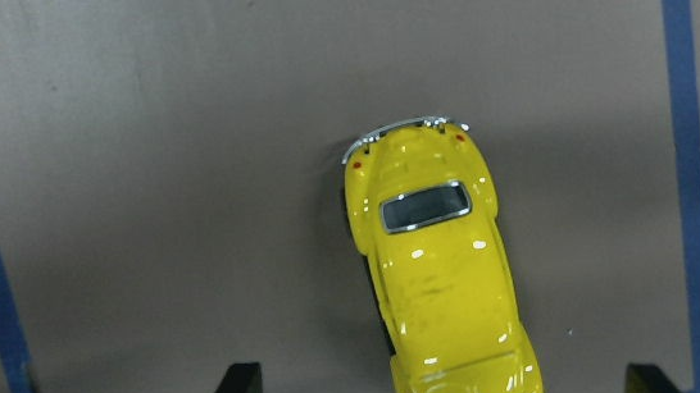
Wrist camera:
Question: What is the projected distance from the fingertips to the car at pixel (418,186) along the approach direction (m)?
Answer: 0.020

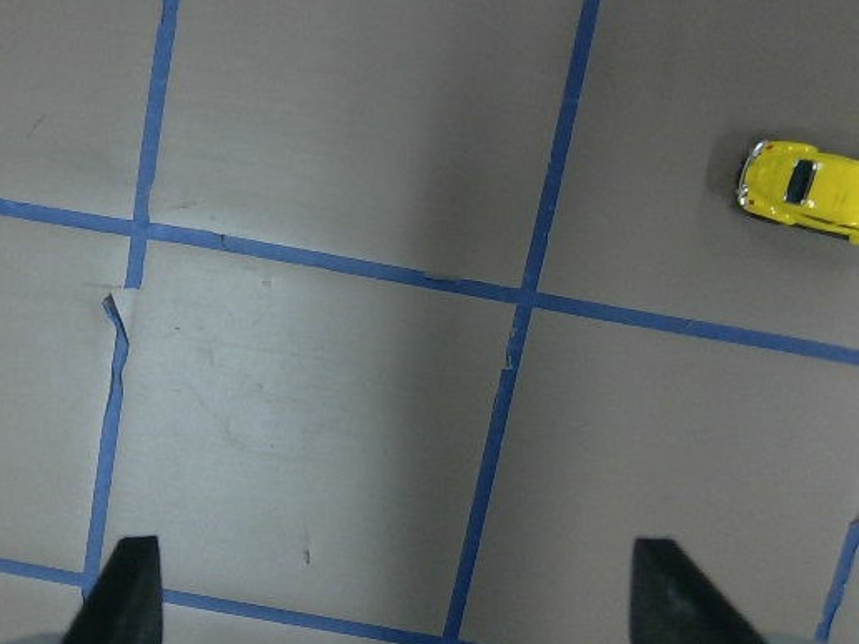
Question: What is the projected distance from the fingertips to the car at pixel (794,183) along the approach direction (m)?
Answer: 0.288

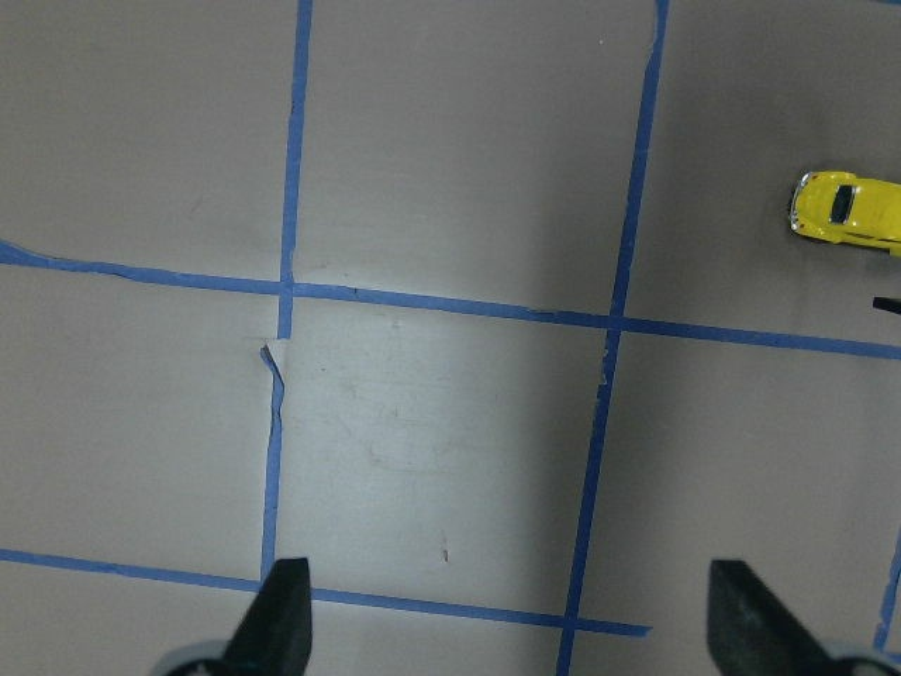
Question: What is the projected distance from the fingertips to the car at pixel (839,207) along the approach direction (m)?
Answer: 0.284

